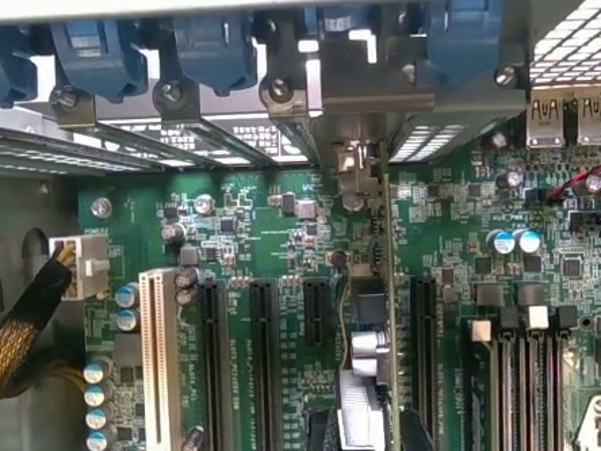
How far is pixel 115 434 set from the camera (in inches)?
8.52

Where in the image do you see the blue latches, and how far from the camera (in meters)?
(217, 46), 0.086 meters

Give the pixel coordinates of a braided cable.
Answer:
[19, 329]

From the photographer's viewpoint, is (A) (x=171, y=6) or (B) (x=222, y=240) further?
(B) (x=222, y=240)

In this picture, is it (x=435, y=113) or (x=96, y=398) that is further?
(x=96, y=398)

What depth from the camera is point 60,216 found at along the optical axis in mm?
217

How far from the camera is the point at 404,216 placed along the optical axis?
8.09 inches

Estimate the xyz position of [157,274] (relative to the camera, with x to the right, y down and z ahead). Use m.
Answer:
(-0.053, 0.018, 0.201)

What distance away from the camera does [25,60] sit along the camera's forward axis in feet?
0.316

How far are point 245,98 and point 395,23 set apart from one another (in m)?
0.030

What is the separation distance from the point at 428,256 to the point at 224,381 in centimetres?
9.5

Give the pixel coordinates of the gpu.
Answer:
(364,344)

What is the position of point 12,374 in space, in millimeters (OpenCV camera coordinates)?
(-82, 43, 154)

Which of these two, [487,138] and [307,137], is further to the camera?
[487,138]

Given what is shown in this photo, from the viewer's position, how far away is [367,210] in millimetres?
207

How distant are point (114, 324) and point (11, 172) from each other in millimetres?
72

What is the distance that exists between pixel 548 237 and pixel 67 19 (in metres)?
0.187

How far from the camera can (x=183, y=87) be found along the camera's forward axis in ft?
0.328

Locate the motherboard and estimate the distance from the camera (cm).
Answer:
(284, 222), 21.0 cm

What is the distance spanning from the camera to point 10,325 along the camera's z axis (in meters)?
0.153

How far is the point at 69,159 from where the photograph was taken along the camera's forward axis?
158mm
